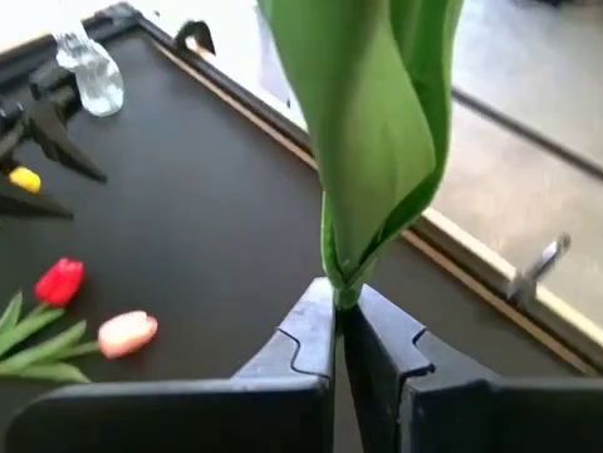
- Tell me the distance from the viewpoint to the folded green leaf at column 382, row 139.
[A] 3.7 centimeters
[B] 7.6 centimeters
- B
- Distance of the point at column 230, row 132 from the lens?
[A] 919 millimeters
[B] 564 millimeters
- B
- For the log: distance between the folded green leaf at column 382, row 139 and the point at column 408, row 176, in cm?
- 1.1 centimeters
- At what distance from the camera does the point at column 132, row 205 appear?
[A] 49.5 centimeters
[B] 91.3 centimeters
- A
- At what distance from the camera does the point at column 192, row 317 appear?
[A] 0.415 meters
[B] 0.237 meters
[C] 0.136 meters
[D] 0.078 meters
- A
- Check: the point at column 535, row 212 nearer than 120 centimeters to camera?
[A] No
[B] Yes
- A
